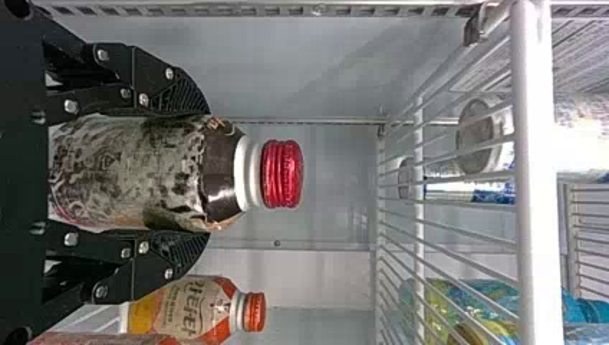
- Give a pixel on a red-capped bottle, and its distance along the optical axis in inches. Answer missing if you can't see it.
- (x=144, y=173), 5.6 inches
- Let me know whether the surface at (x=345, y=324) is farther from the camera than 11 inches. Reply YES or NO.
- YES
